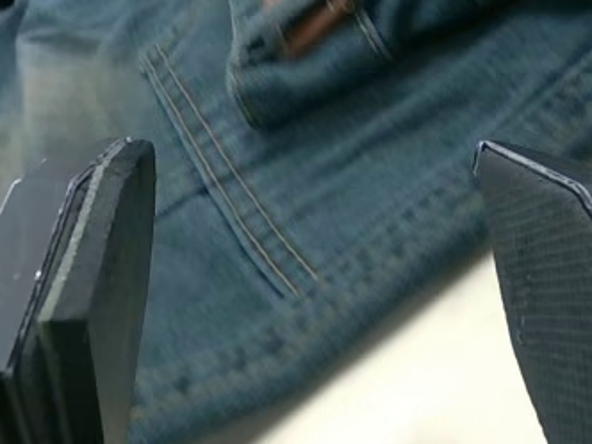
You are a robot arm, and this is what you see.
Give me the depth of the spot at pixel (x=364, y=166). Use a full sentence.
=> The spot at pixel (x=364, y=166) sits 17.2 cm from the camera.
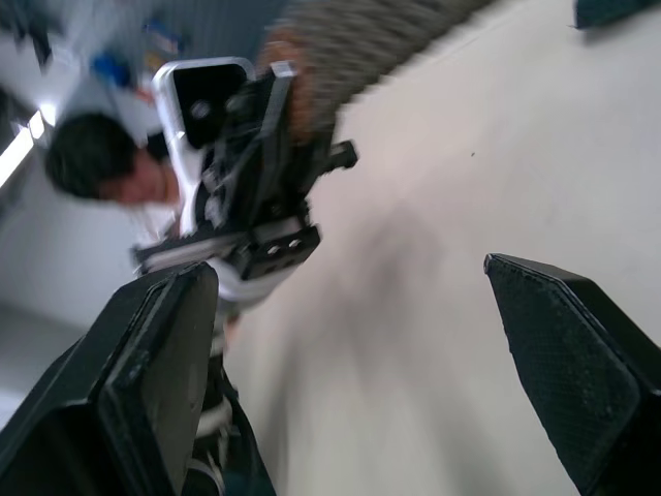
Give me the depth of the spot at pixel (x=391, y=268). Use a full sentence.
=> The spot at pixel (x=391, y=268) sits 31.4 cm from the camera.
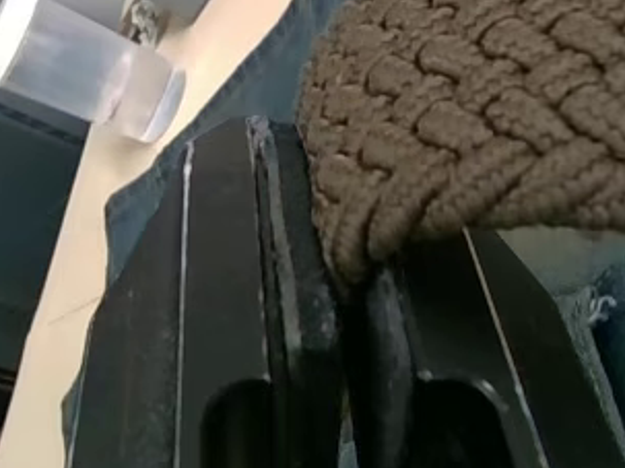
Give me the depth of the spot at pixel (x=281, y=56). Use a full sentence.
=> The spot at pixel (x=281, y=56) sits 45.2 cm from the camera.
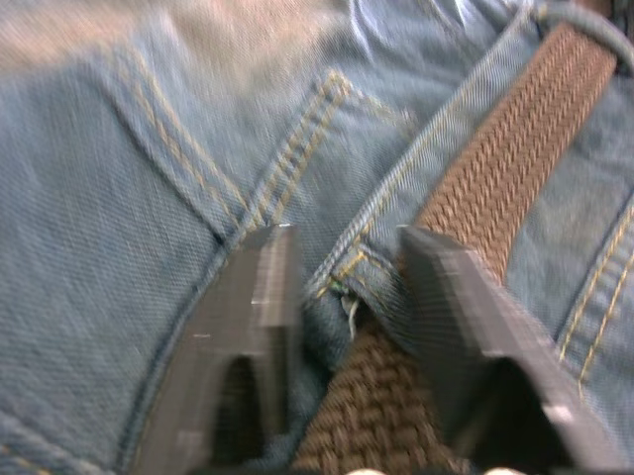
Give me the depth of the spot at pixel (x=32, y=173). Use a full sentence.
=> The spot at pixel (x=32, y=173) sits 8.6 cm from the camera.
